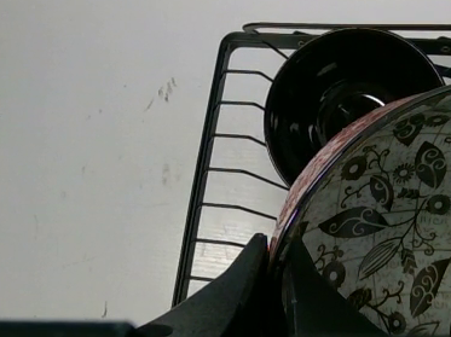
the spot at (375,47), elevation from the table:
0.144 meters
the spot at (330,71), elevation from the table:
0.128 meters
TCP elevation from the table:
0.259 meters
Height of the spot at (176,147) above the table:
0.000 meters
